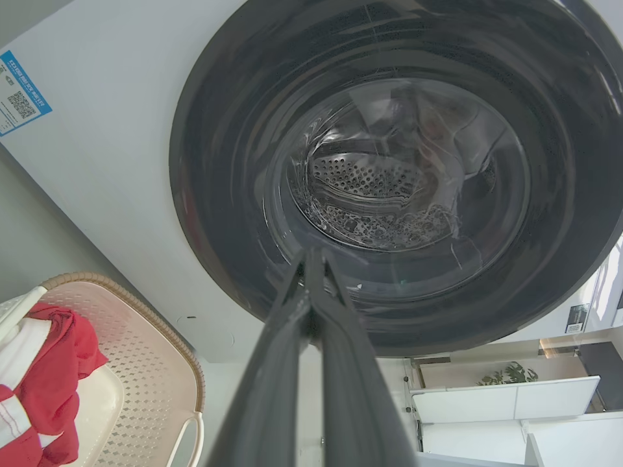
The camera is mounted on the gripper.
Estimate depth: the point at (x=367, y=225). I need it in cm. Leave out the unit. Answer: 44.7
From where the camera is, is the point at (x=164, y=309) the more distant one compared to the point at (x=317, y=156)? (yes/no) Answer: Yes
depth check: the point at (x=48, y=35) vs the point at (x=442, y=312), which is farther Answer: point at (x=442, y=312)
